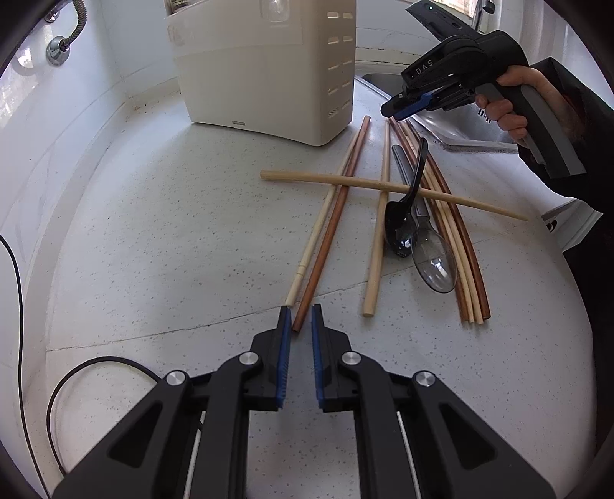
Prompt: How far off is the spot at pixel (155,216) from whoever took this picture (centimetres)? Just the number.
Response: 17.8

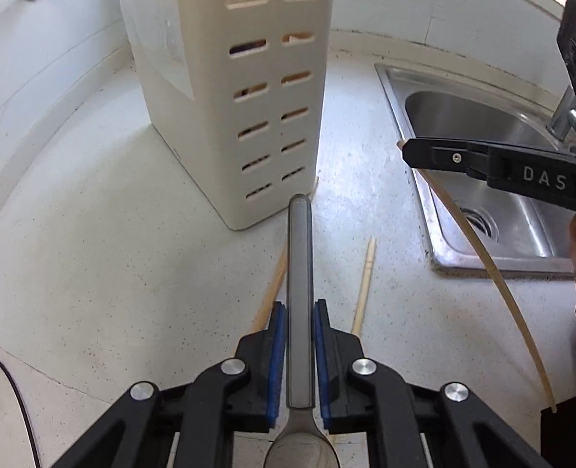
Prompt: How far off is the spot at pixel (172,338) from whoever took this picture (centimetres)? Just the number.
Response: 16.6

